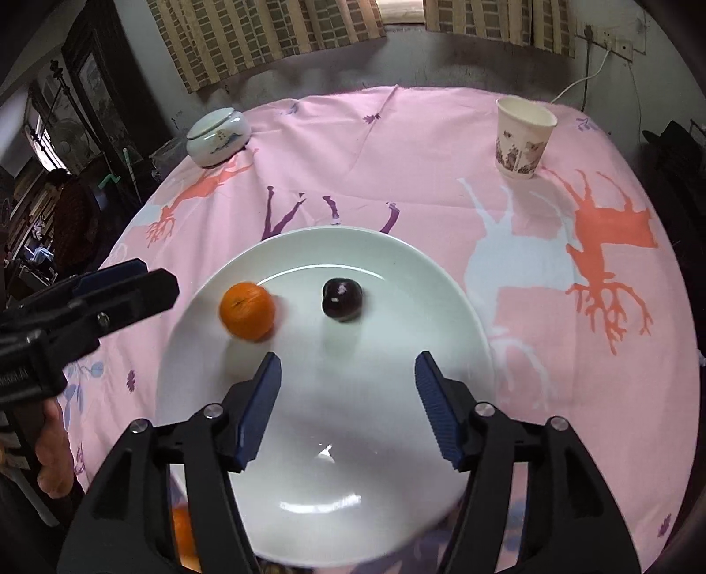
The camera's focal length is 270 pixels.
Looking at this photo, what's the depth of the point at (213, 335)? Answer in a sentence. Answer: The depth at the point at (213, 335) is 0.223 m.
Please compute the straight-line distance between the point at (353, 309) and the point at (162, 344). Answer in a sentence. Answer: The distance separating the point at (353, 309) and the point at (162, 344) is roughly 0.221 m.
What's the distance between the point at (434, 232) and the point at (213, 335)? Answer in a sentence. Answer: The estimated distance from the point at (213, 335) to the point at (434, 232) is 0.224 m.
Report the depth value at the point at (395, 443). Answer in a sentence. Answer: The range from the camera to the point at (395, 443) is 0.154 m.
Need depth of the point at (353, 309) from the camera. Answer in a sentence. Answer: The range from the camera to the point at (353, 309) is 0.196 m.
what depth is the point at (480, 275) at
Answer in a sentence. Answer: From the viewpoint of this photo, the point at (480, 275) is 0.204 m away.
Is the camera more than 0.1 m away from the point at (434, 232)? Answer yes or no. Answer: Yes.
Is the point at (162, 344) nearer than 0.37 m to the camera or not? Answer yes or no. Answer: Yes.
